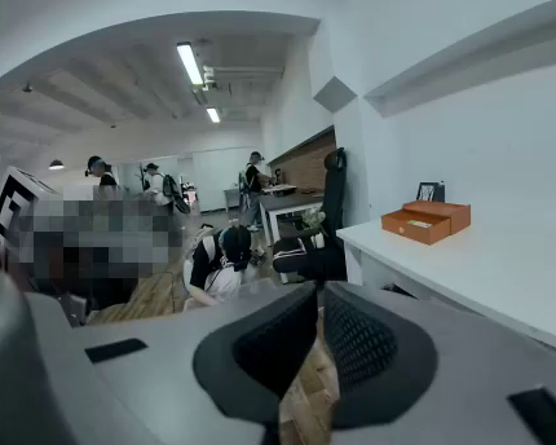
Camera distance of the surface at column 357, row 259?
36.0 in

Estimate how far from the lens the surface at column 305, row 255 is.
60.3 in

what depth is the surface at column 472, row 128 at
24.2 in

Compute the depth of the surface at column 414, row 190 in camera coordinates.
44.5 in

